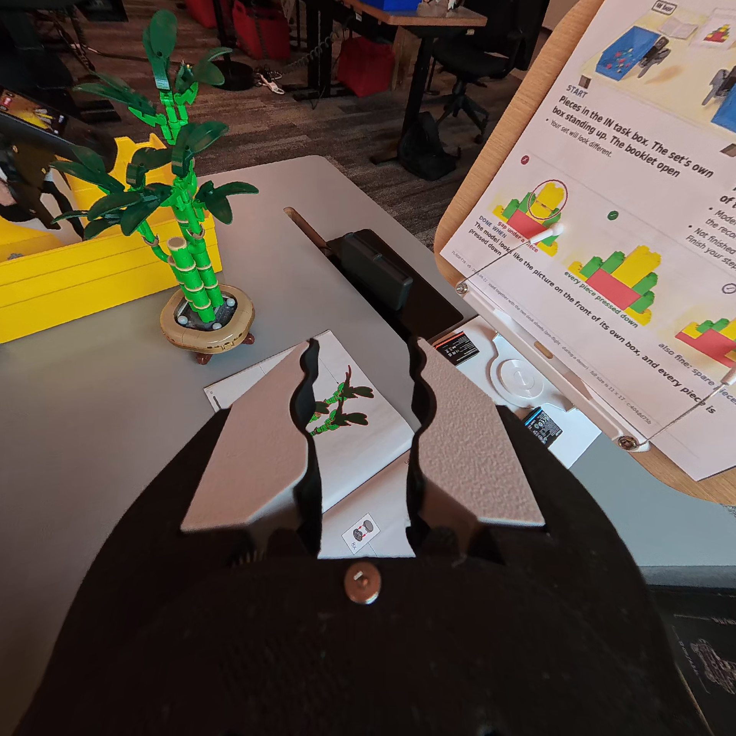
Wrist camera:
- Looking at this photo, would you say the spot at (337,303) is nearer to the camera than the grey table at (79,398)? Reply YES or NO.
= NO
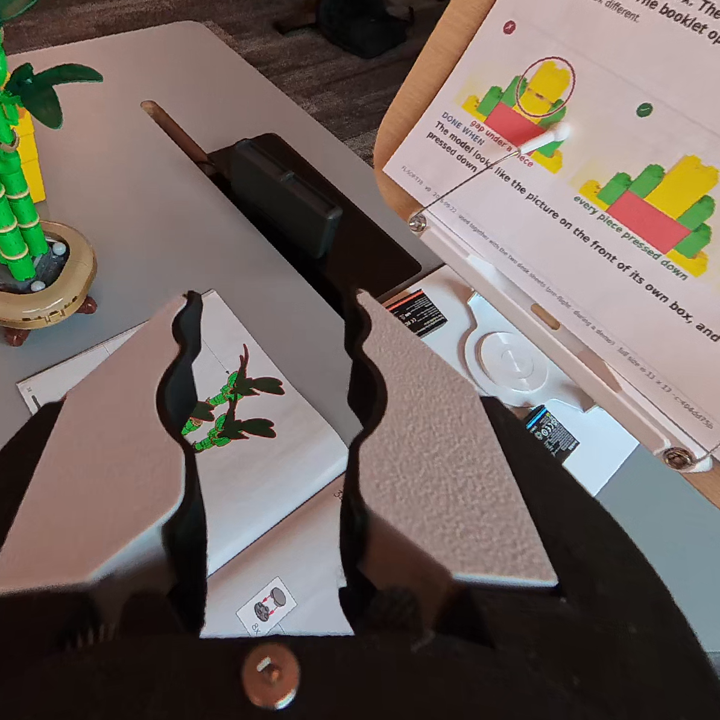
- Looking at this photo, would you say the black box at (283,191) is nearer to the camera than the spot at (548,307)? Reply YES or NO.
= NO
